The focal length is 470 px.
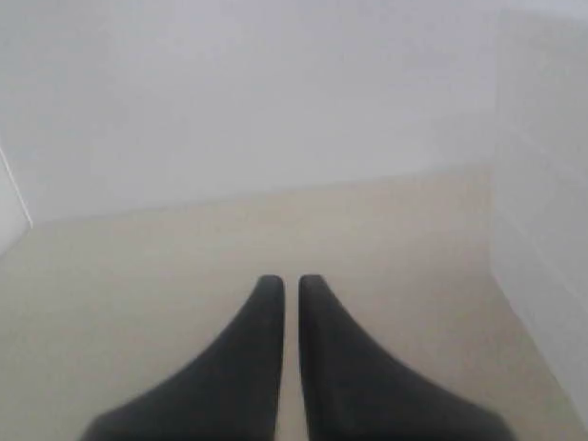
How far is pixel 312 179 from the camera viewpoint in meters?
0.520

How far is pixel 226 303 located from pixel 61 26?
312 millimetres

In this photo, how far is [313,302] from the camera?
0.322 feet

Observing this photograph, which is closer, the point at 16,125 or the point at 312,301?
the point at 312,301

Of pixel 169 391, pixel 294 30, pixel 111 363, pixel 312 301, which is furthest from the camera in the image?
pixel 294 30

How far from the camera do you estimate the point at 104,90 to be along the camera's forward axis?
1.542 feet

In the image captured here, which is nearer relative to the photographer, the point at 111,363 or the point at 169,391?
the point at 169,391

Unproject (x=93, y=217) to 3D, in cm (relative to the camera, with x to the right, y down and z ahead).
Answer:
(-22.6, -0.4, 53.3)

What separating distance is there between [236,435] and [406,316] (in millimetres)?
288

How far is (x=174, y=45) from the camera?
45.2cm

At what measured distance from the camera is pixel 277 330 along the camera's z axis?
0.306 feet

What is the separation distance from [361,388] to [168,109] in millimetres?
460

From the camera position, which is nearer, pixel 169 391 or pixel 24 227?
pixel 169 391

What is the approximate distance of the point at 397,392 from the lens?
0.062 metres

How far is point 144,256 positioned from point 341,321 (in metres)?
0.385

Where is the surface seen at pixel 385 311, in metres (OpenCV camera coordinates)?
(0.063, 0.063, 0.329)

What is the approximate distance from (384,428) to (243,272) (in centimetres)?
34.9

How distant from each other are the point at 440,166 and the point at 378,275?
0.679 ft

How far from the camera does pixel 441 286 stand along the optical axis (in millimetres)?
345

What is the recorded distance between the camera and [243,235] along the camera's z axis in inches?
17.72

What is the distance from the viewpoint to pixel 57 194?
1.712 ft

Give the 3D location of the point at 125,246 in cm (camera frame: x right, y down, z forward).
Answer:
(-16.6, 2.5, 46.7)

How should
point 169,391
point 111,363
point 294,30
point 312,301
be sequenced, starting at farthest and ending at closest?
point 294,30, point 111,363, point 312,301, point 169,391
